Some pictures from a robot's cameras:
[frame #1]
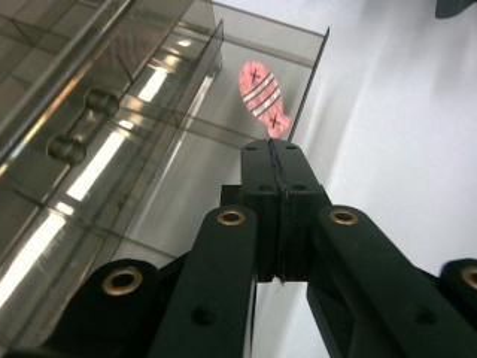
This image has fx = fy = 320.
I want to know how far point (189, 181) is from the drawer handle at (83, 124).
about 9.1 centimetres
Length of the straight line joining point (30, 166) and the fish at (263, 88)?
about 12.6 centimetres
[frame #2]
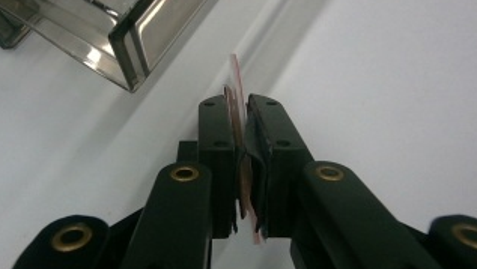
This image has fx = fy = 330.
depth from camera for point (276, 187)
about 8.2 centimetres
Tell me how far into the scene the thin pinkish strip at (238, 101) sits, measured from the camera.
about 11.5 centimetres
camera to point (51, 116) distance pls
about 12.3 centimetres
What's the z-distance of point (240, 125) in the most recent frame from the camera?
about 10.5 centimetres
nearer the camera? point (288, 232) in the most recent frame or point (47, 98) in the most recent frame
point (288, 232) in the most recent frame
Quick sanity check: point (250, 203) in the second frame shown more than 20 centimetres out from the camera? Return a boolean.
false
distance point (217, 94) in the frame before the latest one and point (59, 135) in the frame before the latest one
about 13.6 centimetres
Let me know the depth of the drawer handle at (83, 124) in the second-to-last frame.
about 13.3 centimetres
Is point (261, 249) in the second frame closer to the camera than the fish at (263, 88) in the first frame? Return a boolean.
true
